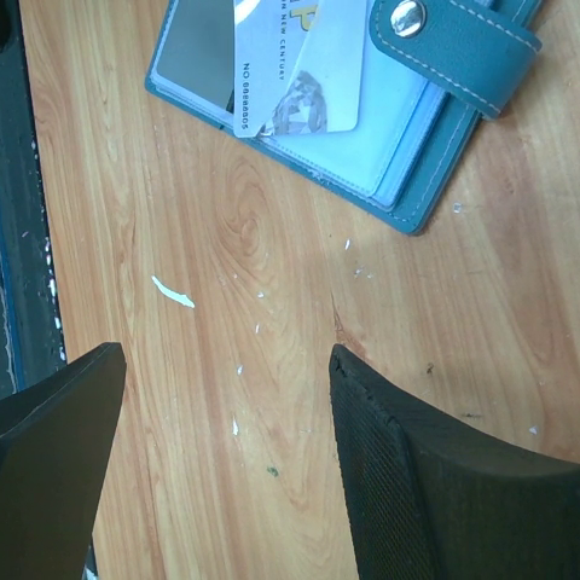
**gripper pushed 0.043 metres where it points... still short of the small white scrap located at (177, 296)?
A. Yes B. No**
A

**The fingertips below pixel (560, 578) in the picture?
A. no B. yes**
A

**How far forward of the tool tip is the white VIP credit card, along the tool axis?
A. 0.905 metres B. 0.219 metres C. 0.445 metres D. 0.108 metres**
D

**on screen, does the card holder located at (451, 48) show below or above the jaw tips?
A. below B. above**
B

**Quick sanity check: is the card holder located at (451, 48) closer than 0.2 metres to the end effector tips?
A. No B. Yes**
B

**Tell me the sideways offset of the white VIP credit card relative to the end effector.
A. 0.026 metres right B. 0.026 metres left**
A

